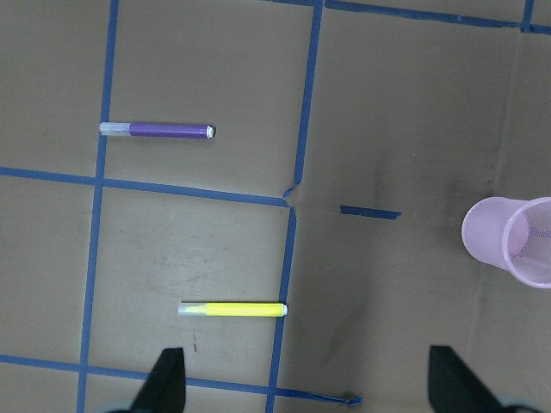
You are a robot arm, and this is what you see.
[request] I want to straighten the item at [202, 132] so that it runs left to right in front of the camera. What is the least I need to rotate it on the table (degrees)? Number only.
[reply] 2
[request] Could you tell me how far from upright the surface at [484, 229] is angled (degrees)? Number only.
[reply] 3
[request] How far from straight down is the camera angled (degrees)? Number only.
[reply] 4
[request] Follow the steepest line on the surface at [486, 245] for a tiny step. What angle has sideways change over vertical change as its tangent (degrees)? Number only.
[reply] 3
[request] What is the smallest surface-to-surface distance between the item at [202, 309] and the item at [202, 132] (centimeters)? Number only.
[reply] 19.9
